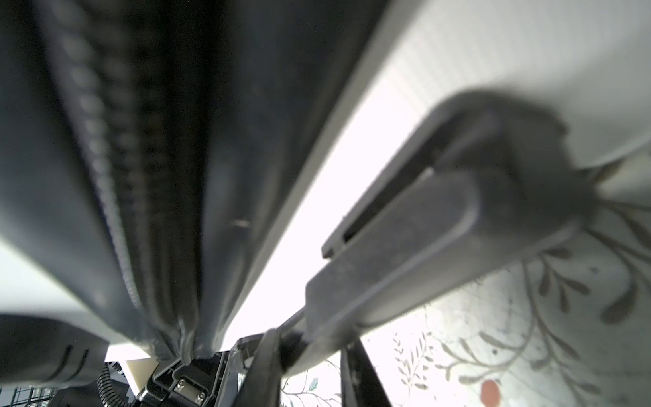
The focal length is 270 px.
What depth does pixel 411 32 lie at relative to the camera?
4.2 cm

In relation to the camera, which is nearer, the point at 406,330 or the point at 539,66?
the point at 539,66

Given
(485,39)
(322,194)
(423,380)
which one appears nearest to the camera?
(485,39)

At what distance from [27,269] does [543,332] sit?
0.150 m

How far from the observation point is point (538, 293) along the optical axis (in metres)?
0.092

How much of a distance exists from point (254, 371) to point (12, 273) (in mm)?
68

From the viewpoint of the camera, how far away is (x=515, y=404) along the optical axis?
0.317ft

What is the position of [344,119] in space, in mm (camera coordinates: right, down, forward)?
(3, -15, 50)

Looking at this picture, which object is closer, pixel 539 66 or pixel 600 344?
pixel 539 66

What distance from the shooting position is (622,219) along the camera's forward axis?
0.075m

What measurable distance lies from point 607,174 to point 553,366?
0.182ft

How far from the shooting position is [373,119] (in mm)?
51

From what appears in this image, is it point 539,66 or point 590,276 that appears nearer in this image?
point 539,66

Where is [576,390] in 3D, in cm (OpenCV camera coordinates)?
(7.2, 5.0, 8.2)

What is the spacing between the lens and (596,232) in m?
0.079

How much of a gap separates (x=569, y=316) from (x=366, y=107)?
88mm

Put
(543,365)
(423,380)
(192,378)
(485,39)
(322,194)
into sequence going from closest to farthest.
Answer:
(485,39)
(322,194)
(543,365)
(423,380)
(192,378)

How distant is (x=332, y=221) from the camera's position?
75 mm

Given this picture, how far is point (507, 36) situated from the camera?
0.042m

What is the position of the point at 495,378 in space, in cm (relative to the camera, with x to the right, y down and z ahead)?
(6.1, 6.0, 10.3)

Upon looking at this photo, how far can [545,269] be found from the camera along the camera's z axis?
9.0 cm

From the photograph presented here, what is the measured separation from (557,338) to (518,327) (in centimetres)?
1.1
